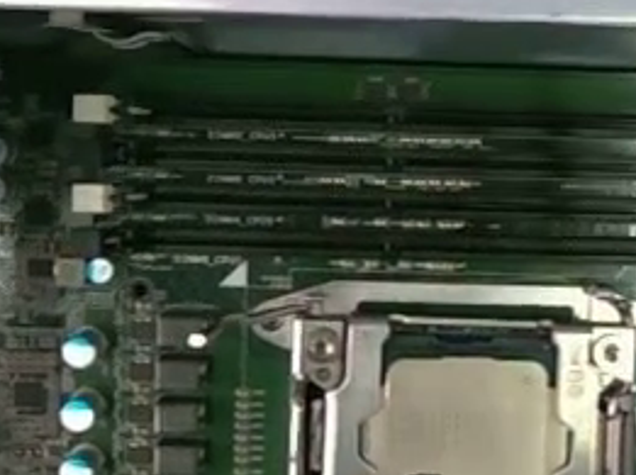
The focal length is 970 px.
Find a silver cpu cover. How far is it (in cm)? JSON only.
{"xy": [495, 388], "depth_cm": 22.8}
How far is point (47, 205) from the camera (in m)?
0.23
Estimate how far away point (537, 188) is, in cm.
23.5
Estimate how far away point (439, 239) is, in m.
0.23
